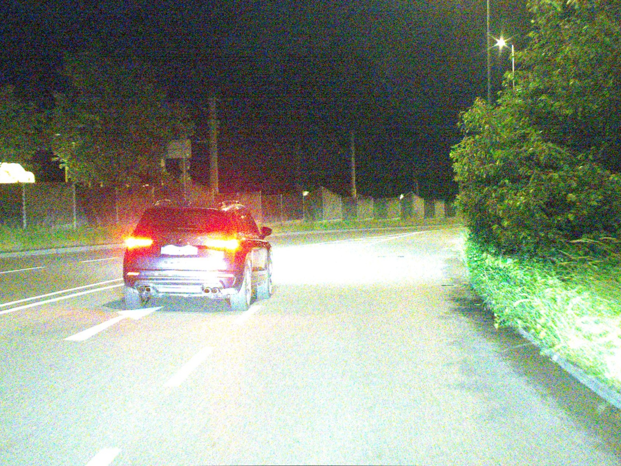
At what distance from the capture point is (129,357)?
13361 mm

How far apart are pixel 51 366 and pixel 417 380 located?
11.2ft

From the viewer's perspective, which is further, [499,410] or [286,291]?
[286,291]

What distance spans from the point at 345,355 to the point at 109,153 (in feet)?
120

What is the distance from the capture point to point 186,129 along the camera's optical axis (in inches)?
2058

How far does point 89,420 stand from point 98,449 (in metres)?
1.20

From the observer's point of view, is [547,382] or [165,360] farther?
[165,360]

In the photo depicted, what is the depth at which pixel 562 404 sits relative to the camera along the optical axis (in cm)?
1082

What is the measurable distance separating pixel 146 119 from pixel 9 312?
33.1 metres

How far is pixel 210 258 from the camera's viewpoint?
58.9ft

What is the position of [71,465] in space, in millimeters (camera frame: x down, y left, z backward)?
(1365, 1413, -7867)

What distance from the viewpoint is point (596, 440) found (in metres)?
9.06

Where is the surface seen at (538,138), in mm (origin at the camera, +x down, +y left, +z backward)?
(-1300, -3181, -18537)

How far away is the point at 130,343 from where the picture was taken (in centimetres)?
1462

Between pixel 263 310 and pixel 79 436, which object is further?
pixel 263 310

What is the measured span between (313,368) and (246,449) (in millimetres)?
4334

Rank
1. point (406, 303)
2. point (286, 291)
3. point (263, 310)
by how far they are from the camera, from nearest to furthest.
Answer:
1. point (263, 310)
2. point (406, 303)
3. point (286, 291)

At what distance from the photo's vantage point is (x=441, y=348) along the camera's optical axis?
590 inches

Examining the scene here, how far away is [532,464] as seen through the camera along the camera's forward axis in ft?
26.9

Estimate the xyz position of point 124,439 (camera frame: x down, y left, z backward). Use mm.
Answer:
(1339, 1214, -8669)

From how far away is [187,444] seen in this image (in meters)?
8.55

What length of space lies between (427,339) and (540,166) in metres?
4.07

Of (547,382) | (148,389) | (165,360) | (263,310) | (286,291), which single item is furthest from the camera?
(286,291)
